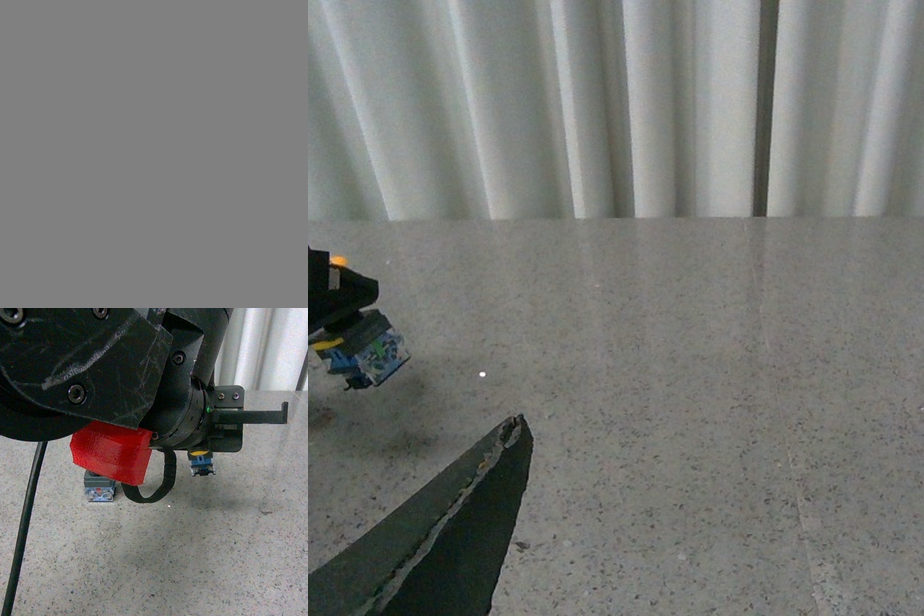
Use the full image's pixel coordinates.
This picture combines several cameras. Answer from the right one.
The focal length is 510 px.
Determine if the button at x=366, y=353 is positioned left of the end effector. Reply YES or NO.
YES

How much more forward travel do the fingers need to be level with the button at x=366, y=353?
16.8 centimeters from the fingertips.

